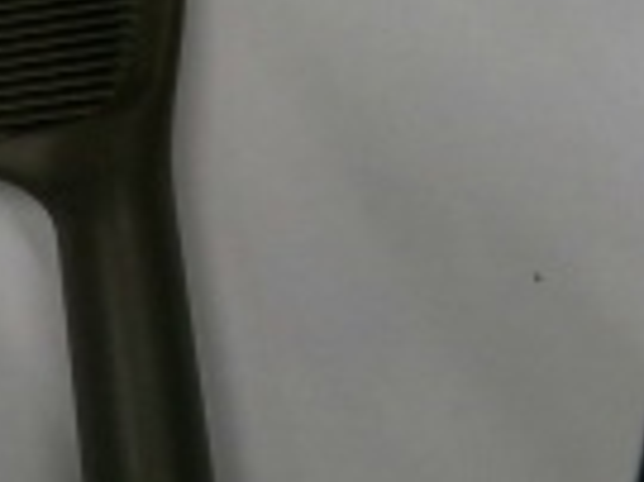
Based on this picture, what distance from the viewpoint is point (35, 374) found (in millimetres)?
157

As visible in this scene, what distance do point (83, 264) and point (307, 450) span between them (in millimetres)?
45

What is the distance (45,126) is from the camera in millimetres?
161

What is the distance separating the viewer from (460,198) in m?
0.18

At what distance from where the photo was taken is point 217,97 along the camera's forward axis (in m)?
0.18

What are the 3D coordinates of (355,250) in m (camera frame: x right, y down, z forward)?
(0.004, 0.002, 0.175)

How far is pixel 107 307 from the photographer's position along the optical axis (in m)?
0.15

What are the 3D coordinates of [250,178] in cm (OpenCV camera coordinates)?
(-1.2, -1.0, 17.5)

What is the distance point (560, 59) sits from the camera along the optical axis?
0.19m

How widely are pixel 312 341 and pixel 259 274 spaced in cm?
1.3

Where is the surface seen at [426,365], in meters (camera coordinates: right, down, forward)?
(0.015, 0.020, 0.172)

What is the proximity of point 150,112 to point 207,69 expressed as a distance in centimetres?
1.9

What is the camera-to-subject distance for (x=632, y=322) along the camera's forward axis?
0.18m

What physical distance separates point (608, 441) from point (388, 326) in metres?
0.04

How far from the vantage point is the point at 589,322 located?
0.18 metres

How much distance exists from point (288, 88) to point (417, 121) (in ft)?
0.07

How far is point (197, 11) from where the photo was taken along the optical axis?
182 mm
